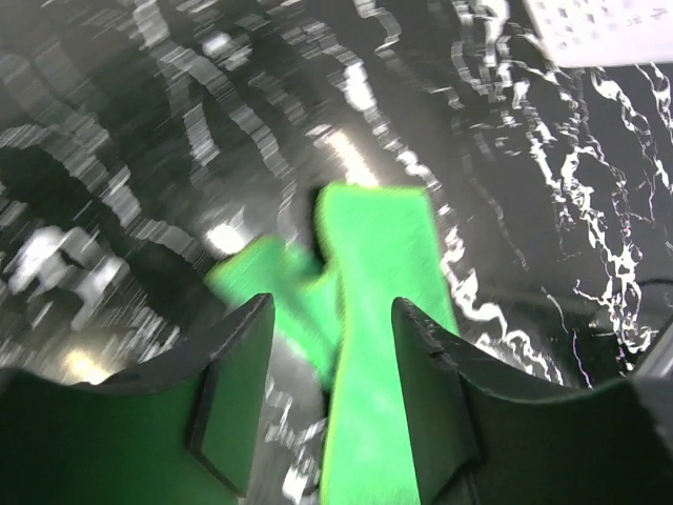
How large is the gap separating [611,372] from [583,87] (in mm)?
256

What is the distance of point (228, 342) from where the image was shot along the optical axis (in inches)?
3.85

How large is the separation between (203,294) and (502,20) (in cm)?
27.8

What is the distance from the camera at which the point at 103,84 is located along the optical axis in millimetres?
195

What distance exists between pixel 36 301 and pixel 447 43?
0.283 metres

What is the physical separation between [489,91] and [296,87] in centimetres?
14.6

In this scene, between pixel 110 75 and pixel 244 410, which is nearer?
pixel 244 410

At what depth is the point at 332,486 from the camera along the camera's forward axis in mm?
257

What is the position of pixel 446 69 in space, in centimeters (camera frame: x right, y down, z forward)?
(7.3, -12.6, 27.5)

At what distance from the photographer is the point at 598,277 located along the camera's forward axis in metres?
0.358

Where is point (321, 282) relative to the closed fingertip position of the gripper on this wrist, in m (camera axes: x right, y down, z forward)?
(-0.008, -0.005, 0.082)

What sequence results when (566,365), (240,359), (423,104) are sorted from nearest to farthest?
(240,359) → (423,104) → (566,365)

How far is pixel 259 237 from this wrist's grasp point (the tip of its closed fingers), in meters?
0.097

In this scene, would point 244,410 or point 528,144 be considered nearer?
point 244,410

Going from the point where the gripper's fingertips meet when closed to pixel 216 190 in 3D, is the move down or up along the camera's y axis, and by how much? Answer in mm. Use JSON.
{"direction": "up", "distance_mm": 54}

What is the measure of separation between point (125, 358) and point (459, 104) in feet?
0.847

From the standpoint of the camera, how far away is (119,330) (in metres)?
0.206

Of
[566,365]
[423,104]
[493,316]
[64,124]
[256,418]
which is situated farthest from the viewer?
[566,365]

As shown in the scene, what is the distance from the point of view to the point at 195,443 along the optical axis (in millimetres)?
71

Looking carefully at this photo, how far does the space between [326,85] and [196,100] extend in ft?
0.248

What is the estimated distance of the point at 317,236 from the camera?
0.805 ft

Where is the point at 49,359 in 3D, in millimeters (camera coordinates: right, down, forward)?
(-138, 49, 194)

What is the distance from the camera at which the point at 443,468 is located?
3.18 inches

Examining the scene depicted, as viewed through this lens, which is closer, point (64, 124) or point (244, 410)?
point (244, 410)

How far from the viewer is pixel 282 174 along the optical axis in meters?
0.234

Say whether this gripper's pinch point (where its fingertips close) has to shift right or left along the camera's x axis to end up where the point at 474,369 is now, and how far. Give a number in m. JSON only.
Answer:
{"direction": "right", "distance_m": 0.030}

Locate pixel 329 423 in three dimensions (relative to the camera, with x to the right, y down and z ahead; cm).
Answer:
(-0.5, 10.4, 25.4)
